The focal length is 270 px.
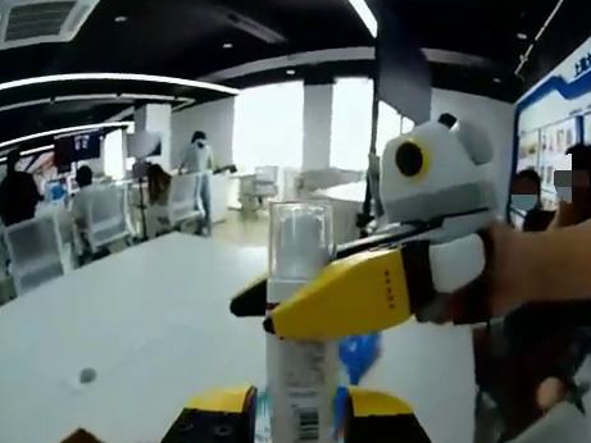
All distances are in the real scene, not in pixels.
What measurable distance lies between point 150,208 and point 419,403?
3.331 meters

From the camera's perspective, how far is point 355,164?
14.916ft

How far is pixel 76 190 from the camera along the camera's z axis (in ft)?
7.047

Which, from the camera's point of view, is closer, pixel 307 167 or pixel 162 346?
pixel 162 346

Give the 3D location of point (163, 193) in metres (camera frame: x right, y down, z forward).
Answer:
(-1.501, -0.353, 2.828)

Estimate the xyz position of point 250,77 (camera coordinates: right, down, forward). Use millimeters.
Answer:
(-893, -2940, 4860)

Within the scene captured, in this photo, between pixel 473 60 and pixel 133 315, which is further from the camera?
pixel 473 60

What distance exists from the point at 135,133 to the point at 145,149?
0.913 ft

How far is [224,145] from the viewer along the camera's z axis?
17.693 feet

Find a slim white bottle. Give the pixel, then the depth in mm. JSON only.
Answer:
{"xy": [300, 400], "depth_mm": 86}

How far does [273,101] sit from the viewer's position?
492.7 centimetres

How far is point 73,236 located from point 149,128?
383.3 centimetres

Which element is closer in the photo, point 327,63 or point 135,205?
point 135,205

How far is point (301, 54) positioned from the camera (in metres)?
3.568

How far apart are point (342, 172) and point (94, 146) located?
3.813 m

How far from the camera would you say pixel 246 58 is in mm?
3876

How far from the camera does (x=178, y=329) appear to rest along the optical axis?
49.1 centimetres

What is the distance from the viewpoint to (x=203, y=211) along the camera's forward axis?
3.171 m
